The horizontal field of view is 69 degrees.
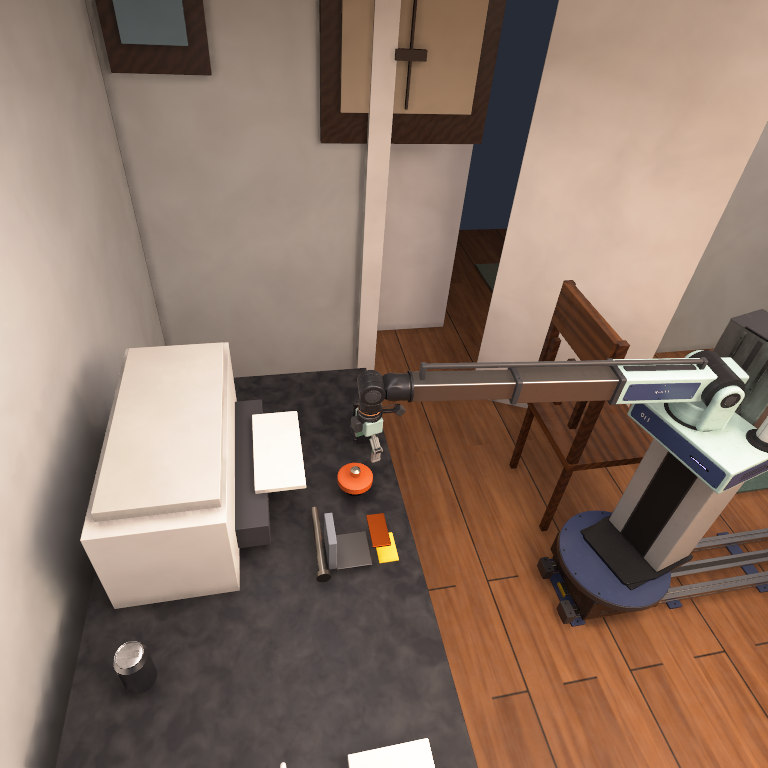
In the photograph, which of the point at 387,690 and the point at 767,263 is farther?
the point at 767,263

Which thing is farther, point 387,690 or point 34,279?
point 34,279

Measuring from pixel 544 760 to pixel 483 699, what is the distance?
0.851 feet

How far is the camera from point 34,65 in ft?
4.71

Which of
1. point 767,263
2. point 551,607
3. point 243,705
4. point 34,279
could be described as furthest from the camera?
point 767,263

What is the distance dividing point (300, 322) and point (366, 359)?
439 millimetres

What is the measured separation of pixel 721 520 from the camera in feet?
8.82

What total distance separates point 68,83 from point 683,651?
2949 millimetres

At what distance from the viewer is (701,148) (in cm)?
218.2

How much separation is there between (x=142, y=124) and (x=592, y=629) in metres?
2.71

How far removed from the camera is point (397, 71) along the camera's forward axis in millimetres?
2241

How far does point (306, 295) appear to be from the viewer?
2891 millimetres

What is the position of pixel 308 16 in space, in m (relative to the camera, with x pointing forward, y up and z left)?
(2.102, 1.391, 0.286)

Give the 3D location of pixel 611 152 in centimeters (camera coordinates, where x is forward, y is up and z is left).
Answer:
(227.1, 94.7, -93.0)

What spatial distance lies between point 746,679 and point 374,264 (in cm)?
233.9

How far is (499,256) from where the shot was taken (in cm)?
462.5

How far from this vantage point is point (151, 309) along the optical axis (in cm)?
263.9

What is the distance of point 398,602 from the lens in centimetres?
133.3

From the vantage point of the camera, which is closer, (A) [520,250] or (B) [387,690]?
(B) [387,690]

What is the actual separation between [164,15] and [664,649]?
3.02m

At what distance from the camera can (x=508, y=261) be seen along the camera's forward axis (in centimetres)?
267.7

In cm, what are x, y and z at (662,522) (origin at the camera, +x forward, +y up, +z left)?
(206.3, -51.5, -103.5)

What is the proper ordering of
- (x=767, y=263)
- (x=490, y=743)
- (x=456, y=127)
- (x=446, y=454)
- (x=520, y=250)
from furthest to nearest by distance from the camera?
(x=767, y=263) > (x=446, y=454) > (x=520, y=250) > (x=456, y=127) > (x=490, y=743)
